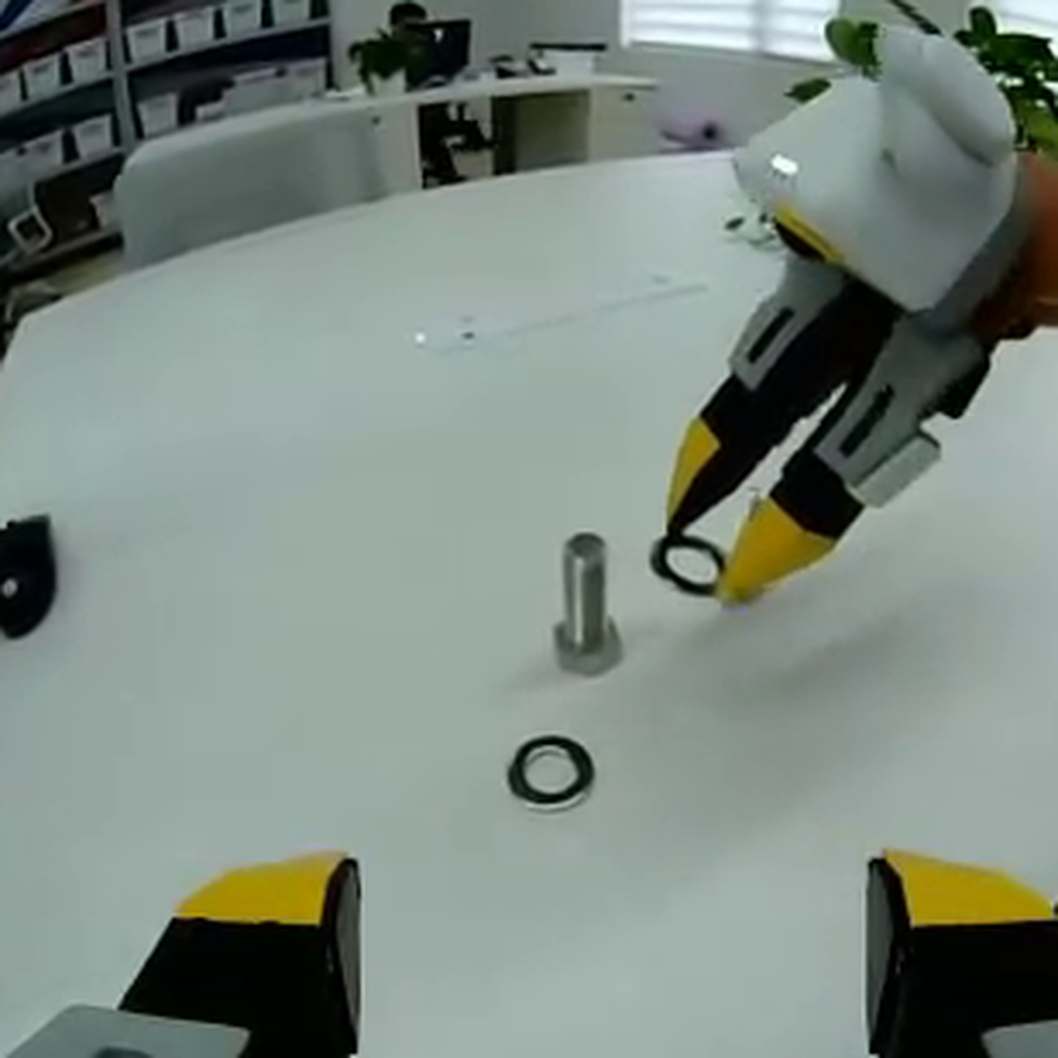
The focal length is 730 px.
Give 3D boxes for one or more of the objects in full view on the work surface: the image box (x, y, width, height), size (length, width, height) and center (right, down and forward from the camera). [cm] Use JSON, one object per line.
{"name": "silver metal bolt", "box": [553, 532, 69, 145], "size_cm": [2.8, 2.0, 6.7], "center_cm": [2.7, 3.8, 32.2]}

